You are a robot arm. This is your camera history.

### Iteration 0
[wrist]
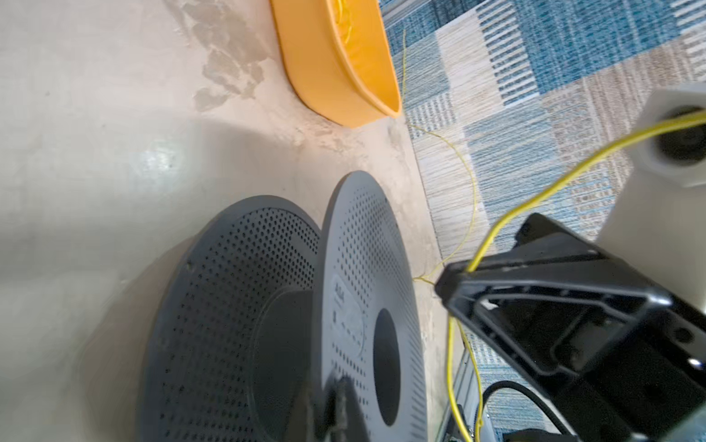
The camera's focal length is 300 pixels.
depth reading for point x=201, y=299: 142 mm
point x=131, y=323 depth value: 132 mm

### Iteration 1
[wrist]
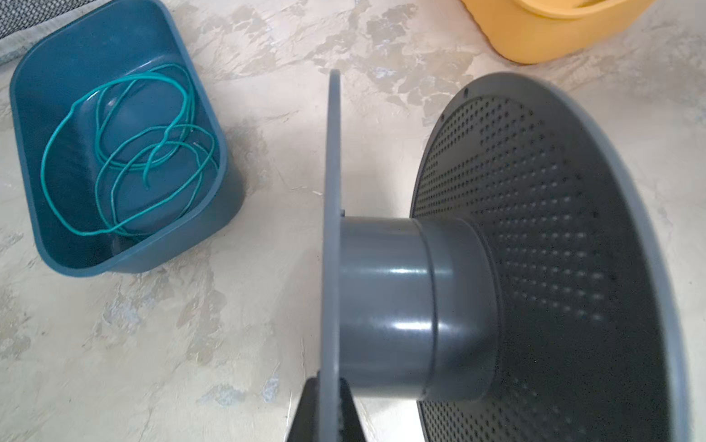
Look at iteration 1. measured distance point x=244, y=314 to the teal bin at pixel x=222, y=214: 83 mm
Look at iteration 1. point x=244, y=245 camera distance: 275 mm
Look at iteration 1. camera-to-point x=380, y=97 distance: 312 mm
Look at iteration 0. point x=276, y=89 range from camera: 278 mm
